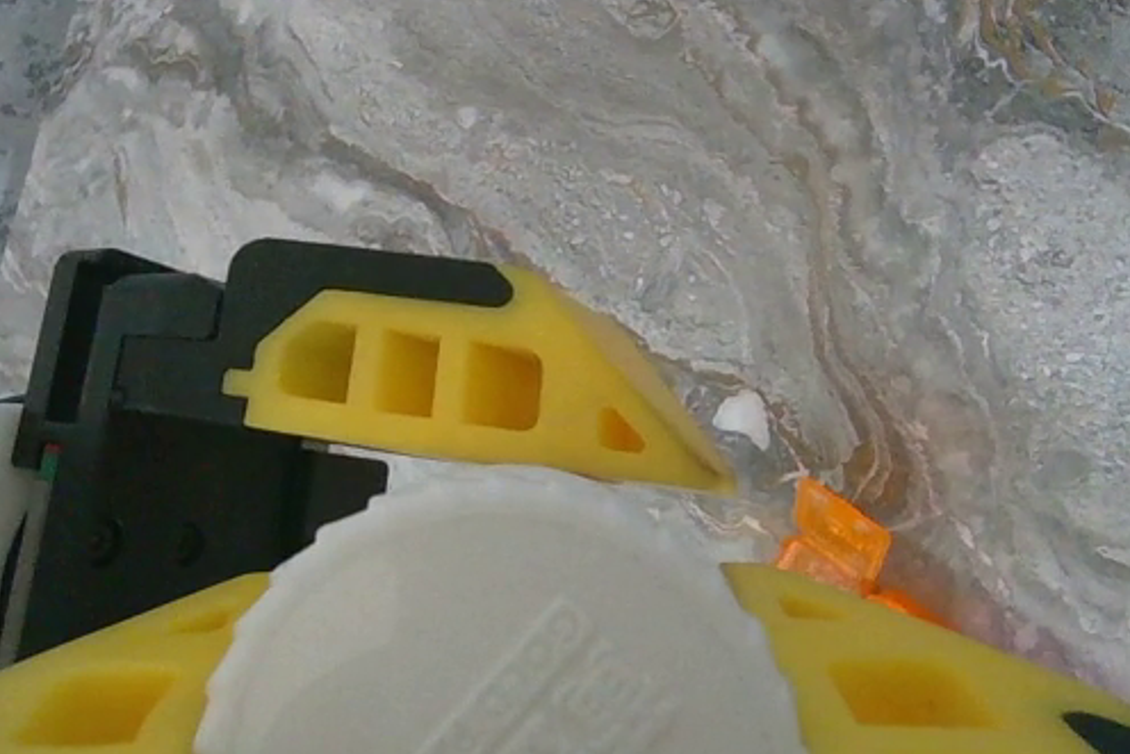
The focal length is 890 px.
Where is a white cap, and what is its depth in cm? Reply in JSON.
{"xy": [504, 654], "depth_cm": 5.6}
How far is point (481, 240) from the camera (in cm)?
39.0
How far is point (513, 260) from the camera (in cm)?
38.0
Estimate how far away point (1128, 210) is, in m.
0.259
